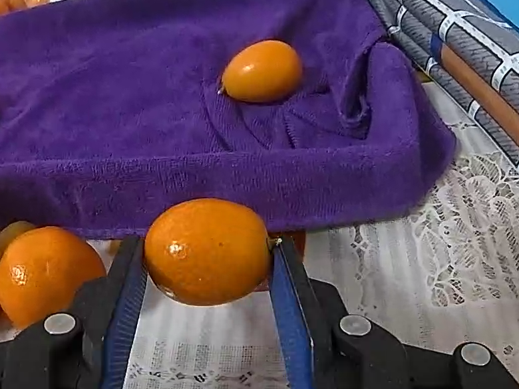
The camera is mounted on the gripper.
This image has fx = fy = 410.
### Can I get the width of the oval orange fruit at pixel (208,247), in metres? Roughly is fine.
0.03 m

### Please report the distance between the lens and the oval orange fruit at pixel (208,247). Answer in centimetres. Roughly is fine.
10 cm

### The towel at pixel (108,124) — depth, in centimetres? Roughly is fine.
23 cm

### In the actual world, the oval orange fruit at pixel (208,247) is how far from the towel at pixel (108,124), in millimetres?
148 mm

